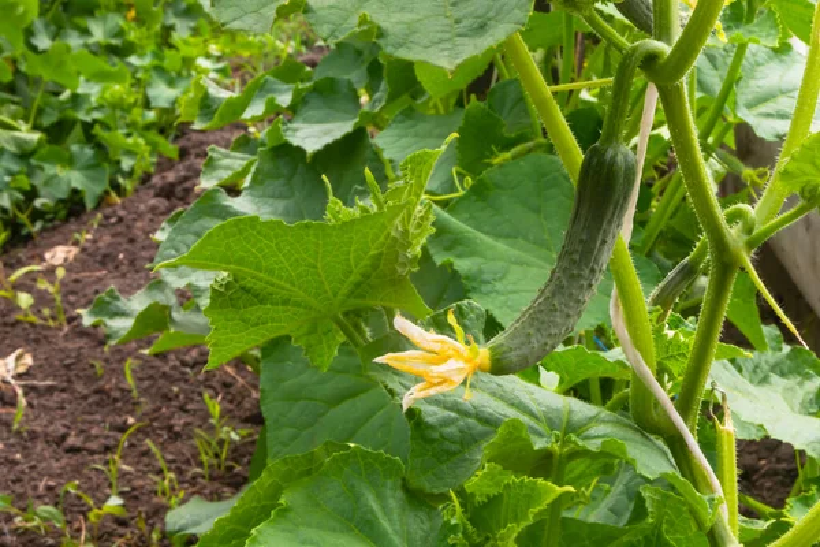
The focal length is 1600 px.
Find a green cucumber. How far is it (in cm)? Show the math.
Pixel: (571, 260)
Endpoints: (511, 372), (629, 151)
Apparent size = √((629 − 511)² + (372 − 151)²) = 251 px
Physical size ≈ 10.4 cm
Depth = focal length × physical size / apparent size = 1600 × 10.4 / 251 = 66.3 cm
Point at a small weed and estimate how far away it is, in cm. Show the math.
Pixel: (216, 439)
Endpoints: (209, 479), (217, 398)
Apparent size = √((217 − 209)² + (479 − 398)²) = 81 px
Physical size ≈ 7.1 cm
Depth = focal length × physical size / apparent size = 1600 × 7.1 / 81 = 140.2 cm
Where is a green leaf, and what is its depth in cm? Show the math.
Pixel: (494, 412)
Endpoints: (371, 371), (666, 450)
Apparent size = √((666 − 371)² + (450 − 371)²) = 305 px
Physical size ≈ 15.0 cm
Depth = focal length × physical size / apparent size = 1600 × 15.0 / 305 = 78.7 cm
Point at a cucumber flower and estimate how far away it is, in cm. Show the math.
Pixel: (436, 360)
Endpoints: (375, 358), (488, 361)
Apparent size = √((488 − 375)² + (361 − 358)²) = 113 px
Physical size ≈ 4.5 cm
Depth = focal length × physical size / apparent size = 1600 × 4.5 / 113 = 63.7 cm
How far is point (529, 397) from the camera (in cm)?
80.1
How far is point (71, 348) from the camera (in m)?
1.593
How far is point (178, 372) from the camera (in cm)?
152.5
